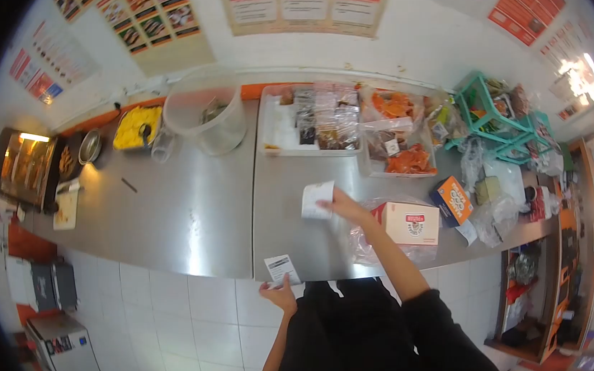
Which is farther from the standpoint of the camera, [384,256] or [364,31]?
[364,31]

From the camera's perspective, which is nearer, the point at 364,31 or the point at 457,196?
the point at 364,31

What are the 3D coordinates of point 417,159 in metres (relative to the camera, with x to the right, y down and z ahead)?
(0.443, -0.100, 0.724)

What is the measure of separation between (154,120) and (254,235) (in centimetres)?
63.5

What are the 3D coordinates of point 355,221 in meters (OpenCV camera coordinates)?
(0.138, 0.085, 0.504)

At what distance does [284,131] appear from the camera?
80.3cm

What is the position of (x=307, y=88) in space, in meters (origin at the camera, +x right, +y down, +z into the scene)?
(0.035, -0.370, 0.786)

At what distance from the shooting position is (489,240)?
626mm

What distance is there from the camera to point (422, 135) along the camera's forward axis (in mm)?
782

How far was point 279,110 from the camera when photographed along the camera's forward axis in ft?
2.694

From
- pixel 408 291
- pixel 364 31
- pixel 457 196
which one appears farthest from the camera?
pixel 457 196

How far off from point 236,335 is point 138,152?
144.7 cm

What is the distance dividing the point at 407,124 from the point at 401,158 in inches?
5.38

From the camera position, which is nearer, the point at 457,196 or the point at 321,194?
the point at 321,194

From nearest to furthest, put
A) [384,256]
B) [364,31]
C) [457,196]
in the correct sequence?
[384,256], [364,31], [457,196]

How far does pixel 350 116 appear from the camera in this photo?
75.7cm

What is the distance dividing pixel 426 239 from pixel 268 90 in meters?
0.762

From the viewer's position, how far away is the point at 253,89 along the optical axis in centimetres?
79.4

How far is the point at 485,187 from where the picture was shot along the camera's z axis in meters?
0.672

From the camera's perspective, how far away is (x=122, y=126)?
2.466 feet

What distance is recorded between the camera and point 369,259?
23.89 inches

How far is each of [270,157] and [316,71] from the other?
351 millimetres

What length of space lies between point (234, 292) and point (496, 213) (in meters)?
1.638
